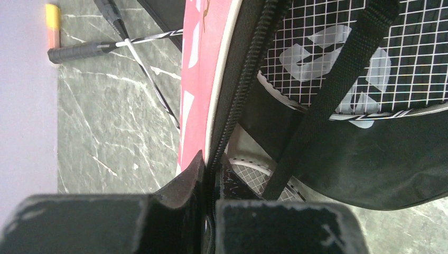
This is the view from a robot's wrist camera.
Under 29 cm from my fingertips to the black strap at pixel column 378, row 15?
Yep.

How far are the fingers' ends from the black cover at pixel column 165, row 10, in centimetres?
24.5

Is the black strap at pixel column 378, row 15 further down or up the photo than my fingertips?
Up.

